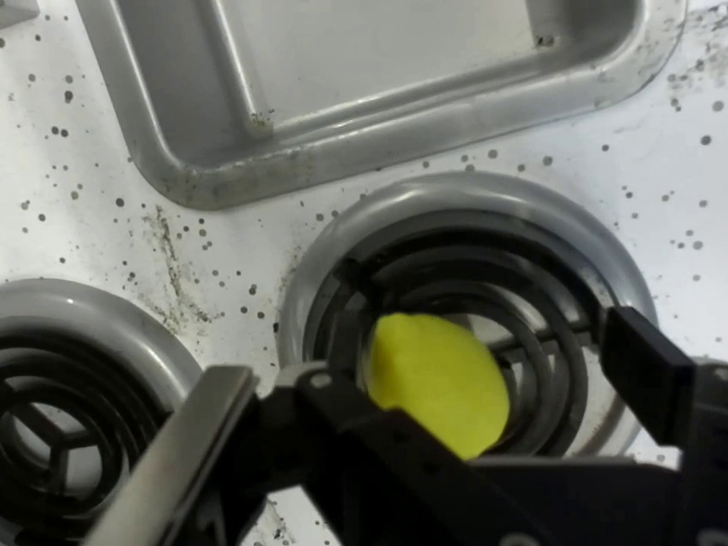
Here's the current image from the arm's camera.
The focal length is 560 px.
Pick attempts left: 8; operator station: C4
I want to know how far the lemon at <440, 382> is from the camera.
17.0 centimeters
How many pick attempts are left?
8 pick attempts
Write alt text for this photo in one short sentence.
A robot gripper reaches around a yellow lemon on a toy-like stove burner beside a grey sink.
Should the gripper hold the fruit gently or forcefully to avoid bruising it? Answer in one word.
Gently
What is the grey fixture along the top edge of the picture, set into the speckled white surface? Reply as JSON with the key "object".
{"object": "sink"}
